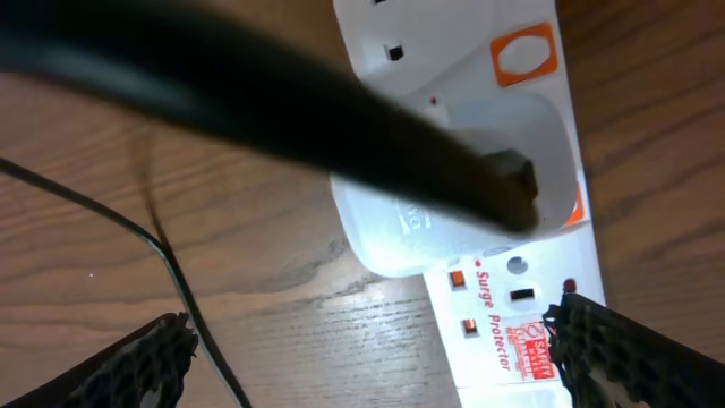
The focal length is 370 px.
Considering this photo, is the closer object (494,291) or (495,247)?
(495,247)

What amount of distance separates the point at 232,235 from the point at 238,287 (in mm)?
31

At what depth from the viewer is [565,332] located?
8.2cm

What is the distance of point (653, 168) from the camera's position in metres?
0.139

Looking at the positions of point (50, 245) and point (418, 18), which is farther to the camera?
point (50, 245)

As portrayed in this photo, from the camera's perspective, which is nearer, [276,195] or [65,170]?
[276,195]

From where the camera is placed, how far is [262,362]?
0.212 meters

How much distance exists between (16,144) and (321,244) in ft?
0.600

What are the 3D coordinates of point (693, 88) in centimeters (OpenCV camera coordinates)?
(11.9, -4.0, 12.9)

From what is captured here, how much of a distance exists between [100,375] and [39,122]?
0.637 feet

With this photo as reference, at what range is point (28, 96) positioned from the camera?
0.193 m

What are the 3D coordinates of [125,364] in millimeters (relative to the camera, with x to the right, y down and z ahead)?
(-48, 33, 74)

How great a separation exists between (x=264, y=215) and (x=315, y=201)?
0.094ft

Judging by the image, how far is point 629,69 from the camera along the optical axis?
5.18 inches

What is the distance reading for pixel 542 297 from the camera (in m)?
0.137

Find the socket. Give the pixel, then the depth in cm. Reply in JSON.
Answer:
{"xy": [505, 331], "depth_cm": 14.4}

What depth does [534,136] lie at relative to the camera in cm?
9.7

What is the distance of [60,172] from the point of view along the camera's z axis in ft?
0.668
